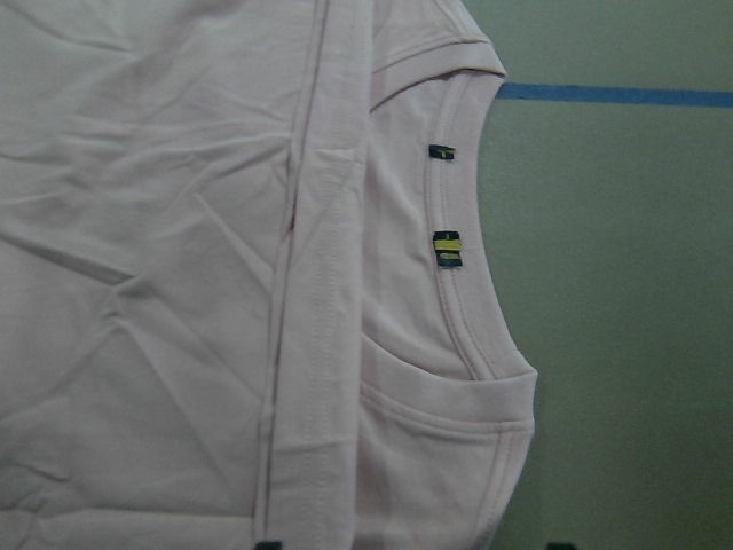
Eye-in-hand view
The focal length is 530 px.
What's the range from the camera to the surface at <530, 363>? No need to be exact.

225 mm

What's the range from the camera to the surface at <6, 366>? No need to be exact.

205 mm

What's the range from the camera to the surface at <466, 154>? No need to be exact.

260 mm

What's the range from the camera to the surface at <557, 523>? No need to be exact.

203 mm

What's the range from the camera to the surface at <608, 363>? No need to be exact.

228 mm

